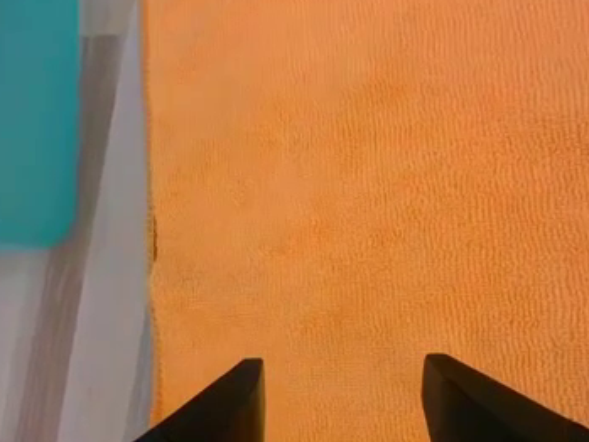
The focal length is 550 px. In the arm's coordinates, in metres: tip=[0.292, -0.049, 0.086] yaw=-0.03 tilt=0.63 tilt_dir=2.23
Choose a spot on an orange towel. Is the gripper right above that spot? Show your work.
Orange towel: pixel (471, 179)
Spot straight below the gripper: (432, 368)
Error right in the image: about 0.017 m
Error up in the image: about 0.066 m
Image right, in the arm's axes = (cos(yaw), sin(yaw)) = (cos(-0.03), sin(-0.03)) = (1.000, -0.030)
Image up, in the arm's axes = (-sin(yaw), cos(yaw)) = (0.030, 1.000)
Move = error right * image right + error up * image up = 0.017 * (1.000, -0.030) + 0.066 * (0.030, 1.000) = (0.019, 0.065) m
New position = tip + move = (0.292, -0.049) + (0.019, 0.065) = (0.311, 0.016) m
Distance to move = sqrt(0.019^2 + 0.065^2) = 0.068 m
Lined up (within 0.02 m)? 0.068 >= 0.02, so no
